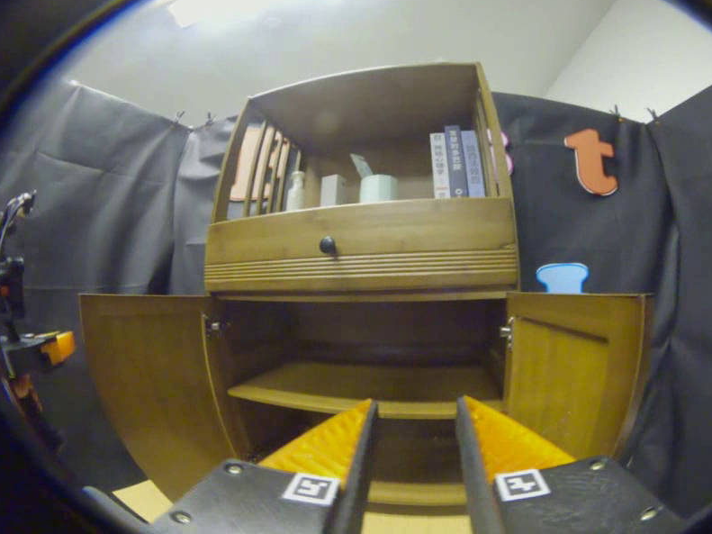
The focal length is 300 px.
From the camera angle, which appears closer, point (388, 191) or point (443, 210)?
point (443, 210)

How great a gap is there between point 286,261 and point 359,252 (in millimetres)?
111

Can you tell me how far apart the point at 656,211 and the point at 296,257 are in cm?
114.1

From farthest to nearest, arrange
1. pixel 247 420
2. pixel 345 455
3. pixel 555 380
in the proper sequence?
1. pixel 247 420
2. pixel 555 380
3. pixel 345 455

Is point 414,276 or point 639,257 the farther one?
point 639,257

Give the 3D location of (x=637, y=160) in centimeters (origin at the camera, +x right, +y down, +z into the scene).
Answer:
(102.2, -49.9, 62.2)

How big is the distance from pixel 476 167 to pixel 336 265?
1.423ft

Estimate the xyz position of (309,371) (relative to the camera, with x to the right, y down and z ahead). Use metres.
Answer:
(-0.115, 0.264, 0.612)

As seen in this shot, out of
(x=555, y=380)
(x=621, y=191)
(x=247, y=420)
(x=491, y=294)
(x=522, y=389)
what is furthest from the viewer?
(x=621, y=191)

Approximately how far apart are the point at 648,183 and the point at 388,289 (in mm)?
1079

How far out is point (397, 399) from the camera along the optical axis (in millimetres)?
458

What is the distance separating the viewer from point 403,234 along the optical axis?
0.40 metres

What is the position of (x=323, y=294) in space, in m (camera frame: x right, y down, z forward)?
(-0.048, 0.044, 0.416)

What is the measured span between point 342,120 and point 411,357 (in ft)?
2.46

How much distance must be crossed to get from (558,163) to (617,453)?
992 mm

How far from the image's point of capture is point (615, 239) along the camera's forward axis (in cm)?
62.5

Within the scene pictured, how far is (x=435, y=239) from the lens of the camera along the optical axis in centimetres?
38.2

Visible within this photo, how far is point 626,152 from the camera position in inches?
25.32

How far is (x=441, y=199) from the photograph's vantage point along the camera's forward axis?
0.40 metres

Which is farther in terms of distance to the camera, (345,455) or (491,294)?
(491,294)

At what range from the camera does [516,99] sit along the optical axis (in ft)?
2.73

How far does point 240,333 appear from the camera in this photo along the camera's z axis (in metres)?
0.53

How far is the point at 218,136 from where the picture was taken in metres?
0.81
